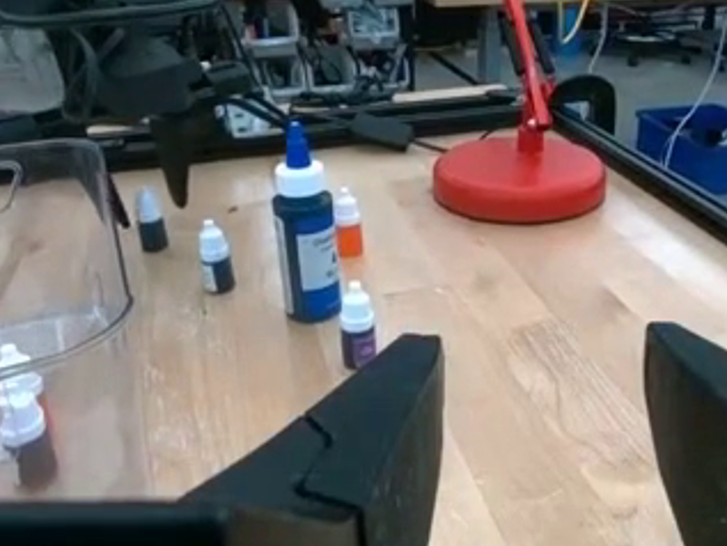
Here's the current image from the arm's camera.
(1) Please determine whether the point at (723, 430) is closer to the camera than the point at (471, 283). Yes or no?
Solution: yes
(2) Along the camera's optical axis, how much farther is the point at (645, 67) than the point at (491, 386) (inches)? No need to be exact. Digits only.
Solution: 134
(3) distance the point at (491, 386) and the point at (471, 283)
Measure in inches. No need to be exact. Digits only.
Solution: 5
